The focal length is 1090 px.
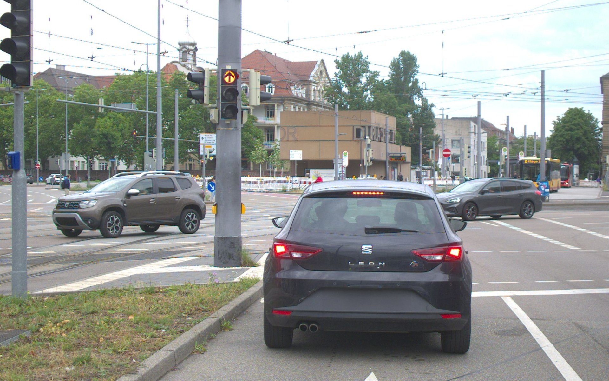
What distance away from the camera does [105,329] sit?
9575mm

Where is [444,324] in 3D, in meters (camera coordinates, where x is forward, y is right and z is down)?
(8.50, 1.11, 1.07)

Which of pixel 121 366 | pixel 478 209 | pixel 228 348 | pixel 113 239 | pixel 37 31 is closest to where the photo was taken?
pixel 121 366

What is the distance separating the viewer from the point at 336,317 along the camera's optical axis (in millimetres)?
8508

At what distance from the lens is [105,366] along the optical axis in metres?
7.81

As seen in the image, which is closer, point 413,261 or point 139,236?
point 413,261

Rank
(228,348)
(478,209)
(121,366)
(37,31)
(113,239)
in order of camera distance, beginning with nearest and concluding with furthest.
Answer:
(121,366) → (228,348) → (37,31) → (113,239) → (478,209)

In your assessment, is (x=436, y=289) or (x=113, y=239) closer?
(x=436, y=289)

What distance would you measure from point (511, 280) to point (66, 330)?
833 centimetres

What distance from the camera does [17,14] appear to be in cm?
1154

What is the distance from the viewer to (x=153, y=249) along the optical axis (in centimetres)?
2239

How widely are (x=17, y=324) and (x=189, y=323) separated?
61.1 inches

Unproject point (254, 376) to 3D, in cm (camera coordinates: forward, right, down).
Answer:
(801, -35, 139)

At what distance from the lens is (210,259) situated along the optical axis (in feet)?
62.6

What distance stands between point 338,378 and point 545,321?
4218 millimetres

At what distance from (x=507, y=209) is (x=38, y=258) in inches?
845

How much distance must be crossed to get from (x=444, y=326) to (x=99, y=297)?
480 cm

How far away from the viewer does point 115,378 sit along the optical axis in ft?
24.4

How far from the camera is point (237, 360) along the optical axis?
8.70 meters

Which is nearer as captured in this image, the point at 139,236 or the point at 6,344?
the point at 6,344

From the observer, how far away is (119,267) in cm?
1792

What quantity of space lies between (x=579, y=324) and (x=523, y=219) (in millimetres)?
25226

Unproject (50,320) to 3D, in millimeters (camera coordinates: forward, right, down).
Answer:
(10120, -2349, 1239)
